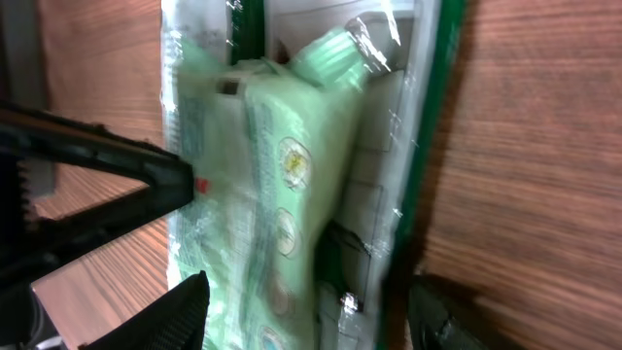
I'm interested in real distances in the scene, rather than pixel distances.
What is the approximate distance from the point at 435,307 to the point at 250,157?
63mm

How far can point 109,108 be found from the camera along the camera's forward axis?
9.21 inches

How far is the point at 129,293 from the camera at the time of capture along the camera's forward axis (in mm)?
258

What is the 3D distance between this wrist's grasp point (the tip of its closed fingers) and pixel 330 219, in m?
0.023

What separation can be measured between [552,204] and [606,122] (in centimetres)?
2.0

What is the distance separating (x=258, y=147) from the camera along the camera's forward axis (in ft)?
0.296

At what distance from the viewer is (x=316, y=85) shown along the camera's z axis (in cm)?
8.7

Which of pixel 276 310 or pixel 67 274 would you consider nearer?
pixel 276 310

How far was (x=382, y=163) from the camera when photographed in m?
0.092

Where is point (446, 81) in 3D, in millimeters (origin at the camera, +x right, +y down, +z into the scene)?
(37, -25, 84)

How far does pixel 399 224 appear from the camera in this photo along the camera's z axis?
0.094 metres

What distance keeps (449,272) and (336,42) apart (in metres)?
0.072

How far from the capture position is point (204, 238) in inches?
4.59

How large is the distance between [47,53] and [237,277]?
35.9 cm

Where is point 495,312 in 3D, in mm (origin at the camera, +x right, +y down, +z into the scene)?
(50, 37, 84)

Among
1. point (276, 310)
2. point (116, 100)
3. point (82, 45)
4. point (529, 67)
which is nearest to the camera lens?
point (529, 67)

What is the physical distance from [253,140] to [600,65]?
82 mm

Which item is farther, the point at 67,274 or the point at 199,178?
the point at 67,274

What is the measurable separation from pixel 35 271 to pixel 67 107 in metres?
0.265

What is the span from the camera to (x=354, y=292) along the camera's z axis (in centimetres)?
10.1

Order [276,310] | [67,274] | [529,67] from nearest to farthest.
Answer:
1. [529,67]
2. [276,310]
3. [67,274]

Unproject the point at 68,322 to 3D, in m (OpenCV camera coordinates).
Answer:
(-0.320, 0.198, 0.416)

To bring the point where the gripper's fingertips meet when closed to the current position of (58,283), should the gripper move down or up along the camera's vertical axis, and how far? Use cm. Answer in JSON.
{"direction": "down", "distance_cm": 11.4}

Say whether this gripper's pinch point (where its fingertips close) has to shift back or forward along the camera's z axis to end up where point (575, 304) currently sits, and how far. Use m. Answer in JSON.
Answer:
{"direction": "back", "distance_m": 0.022}

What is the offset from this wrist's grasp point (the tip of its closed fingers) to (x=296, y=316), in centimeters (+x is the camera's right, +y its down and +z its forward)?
(-0.3, 0.9, 0.2)

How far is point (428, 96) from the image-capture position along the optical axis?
0.086 m

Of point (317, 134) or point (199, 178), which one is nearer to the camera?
point (317, 134)
